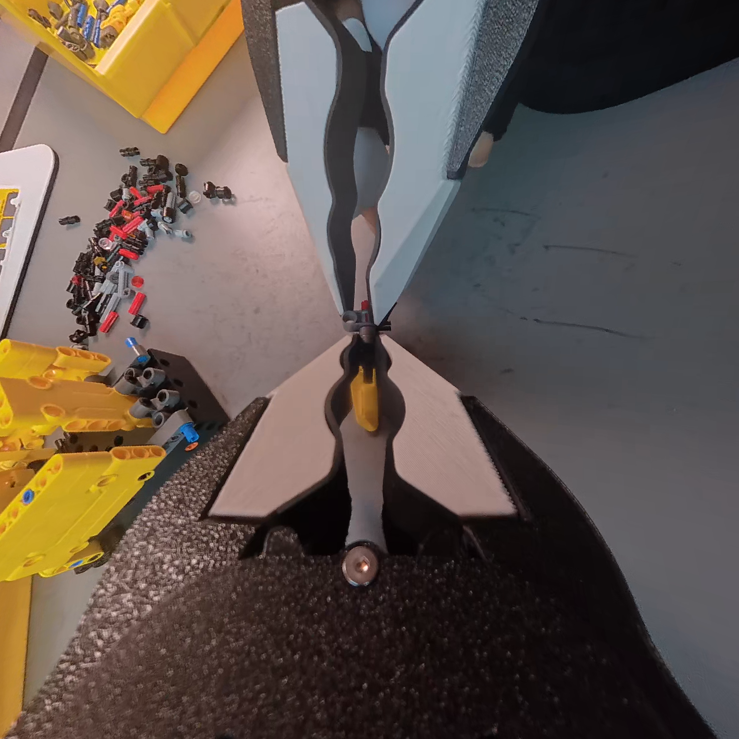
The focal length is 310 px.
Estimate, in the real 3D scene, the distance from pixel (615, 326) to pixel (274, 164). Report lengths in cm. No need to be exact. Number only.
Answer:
22
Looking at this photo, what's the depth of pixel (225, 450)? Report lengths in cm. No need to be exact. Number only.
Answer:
8
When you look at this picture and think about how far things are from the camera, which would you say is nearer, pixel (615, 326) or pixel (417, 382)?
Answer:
pixel (417, 382)
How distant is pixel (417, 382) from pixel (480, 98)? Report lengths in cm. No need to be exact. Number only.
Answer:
8
